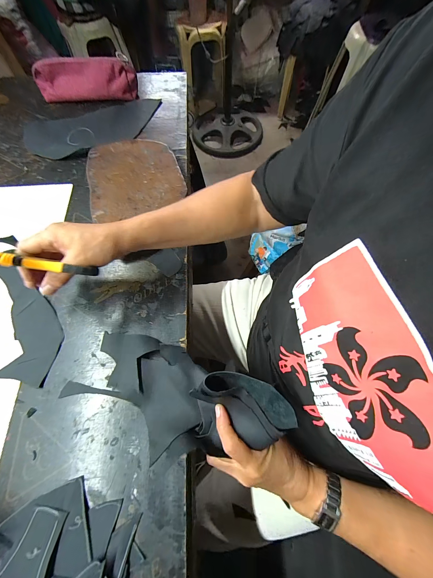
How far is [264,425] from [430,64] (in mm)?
322

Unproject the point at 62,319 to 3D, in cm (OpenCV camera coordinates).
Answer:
(-23.4, 4.7, 35.7)

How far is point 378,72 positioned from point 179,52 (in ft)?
6.981

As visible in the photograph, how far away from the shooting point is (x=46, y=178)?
0.474 metres

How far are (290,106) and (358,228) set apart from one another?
6.459 ft

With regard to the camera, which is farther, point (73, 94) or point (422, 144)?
point (73, 94)

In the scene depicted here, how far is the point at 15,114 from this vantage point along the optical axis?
0.566 metres

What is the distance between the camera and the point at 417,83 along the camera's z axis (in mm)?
139

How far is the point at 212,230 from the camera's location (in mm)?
340

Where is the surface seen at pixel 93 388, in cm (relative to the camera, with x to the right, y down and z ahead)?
(-16.7, 13.4, 31.8)

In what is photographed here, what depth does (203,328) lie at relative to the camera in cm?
45.5

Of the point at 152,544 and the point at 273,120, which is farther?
the point at 273,120

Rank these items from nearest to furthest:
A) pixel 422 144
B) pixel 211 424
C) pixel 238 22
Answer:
pixel 422 144, pixel 211 424, pixel 238 22

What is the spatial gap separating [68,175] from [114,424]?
47.9 centimetres

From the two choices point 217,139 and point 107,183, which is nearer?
point 107,183

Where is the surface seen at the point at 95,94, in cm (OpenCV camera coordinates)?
(-29.1, -46.7, 56.4)

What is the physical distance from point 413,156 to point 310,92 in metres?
1.928

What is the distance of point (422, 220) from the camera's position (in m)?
0.150

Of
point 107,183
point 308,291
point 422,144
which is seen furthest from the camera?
point 107,183

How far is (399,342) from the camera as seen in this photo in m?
0.174

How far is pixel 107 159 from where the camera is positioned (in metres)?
0.472

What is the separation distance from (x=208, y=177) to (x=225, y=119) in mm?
392

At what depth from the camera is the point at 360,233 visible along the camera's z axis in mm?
185
